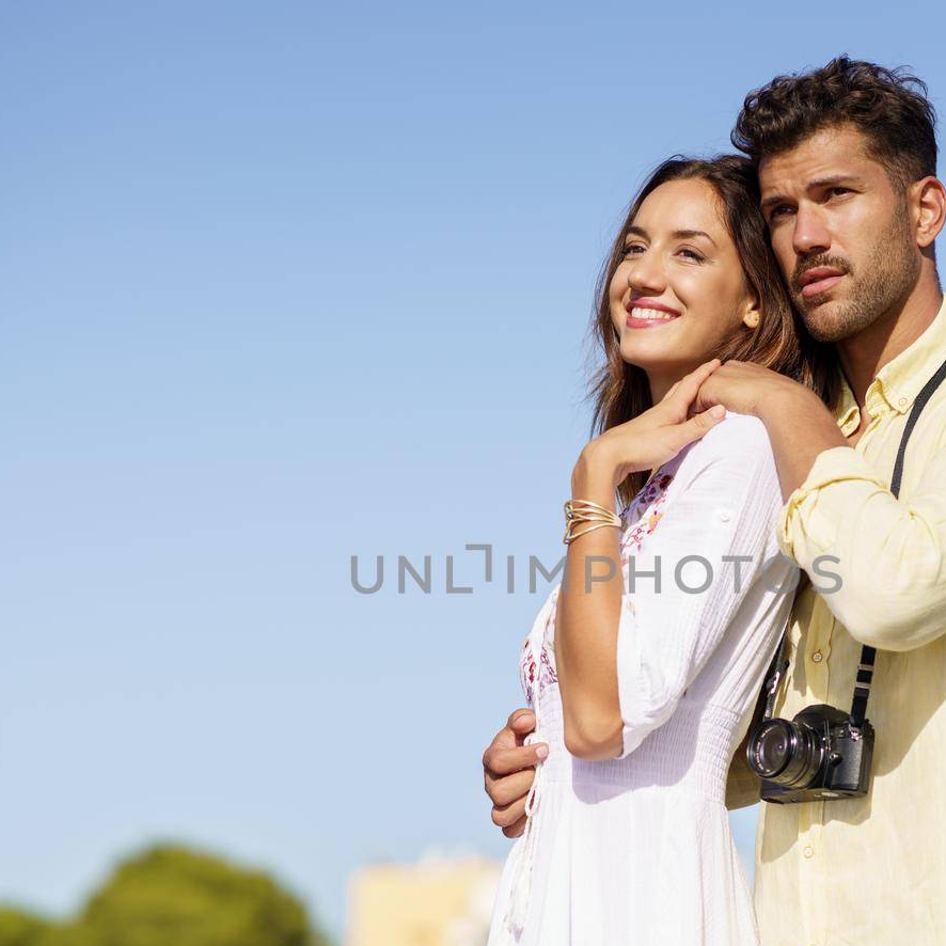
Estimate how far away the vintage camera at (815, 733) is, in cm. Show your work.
Edges: (782, 638), (782, 804)
True size: about 24.9 cm
Size in pixels = 804 - 638 = 166 px
Focal length: about 1750 px
Depth = focal length * true size / size in pixels = 1750 * 24.9 / 166 = 262.5 cm
